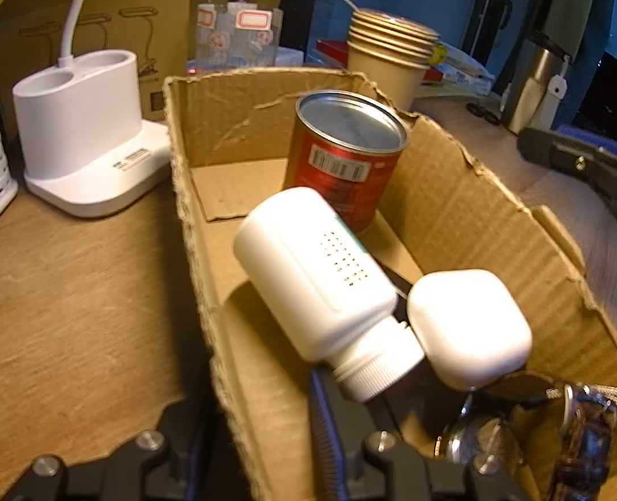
**Question:** Give a pixel on a cardboard box, and its distance along the optical axis in mm.
**Answer:** (481, 189), 145 millimetres

**Question:** How far into the scene is the white earbud case, counting from the camera, in mm? Leave out the unit.
**Answer:** 109

**Question:** What's the camera's distance to pixel (151, 465), in mm? Leave out the unit.
**Answer:** 63

**Question:** What depth would a depth sensor at the camera report for the upright red can, in mm? Leave out the unit.
**Answer:** 148

